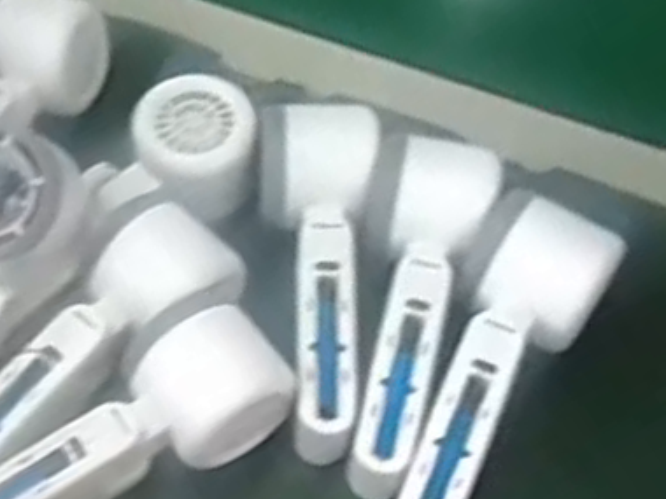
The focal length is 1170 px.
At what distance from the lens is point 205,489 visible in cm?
48.8

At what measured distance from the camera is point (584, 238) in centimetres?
51.9

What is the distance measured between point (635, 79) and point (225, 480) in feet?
2.147

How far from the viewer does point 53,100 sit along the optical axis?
0.558 metres

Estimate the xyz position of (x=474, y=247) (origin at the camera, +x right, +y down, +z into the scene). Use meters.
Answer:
(0.059, 0.000, 0.514)

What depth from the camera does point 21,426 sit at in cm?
45.8

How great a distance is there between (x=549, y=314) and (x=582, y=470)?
0.220 ft

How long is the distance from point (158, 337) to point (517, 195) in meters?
0.168

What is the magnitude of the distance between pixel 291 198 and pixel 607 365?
0.511ft

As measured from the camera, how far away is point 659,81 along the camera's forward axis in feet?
3.337

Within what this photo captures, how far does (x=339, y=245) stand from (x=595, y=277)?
0.107 metres

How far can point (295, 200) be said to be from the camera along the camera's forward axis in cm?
52.9

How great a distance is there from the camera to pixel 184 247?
0.497m

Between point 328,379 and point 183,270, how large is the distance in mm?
77

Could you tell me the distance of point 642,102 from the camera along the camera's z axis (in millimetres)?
1042

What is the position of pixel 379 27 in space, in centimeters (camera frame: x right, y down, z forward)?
(3.8, -19.3, 104.5)

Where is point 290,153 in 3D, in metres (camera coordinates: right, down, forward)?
(-0.020, -0.043, 0.530)

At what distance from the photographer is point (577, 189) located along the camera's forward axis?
0.576m
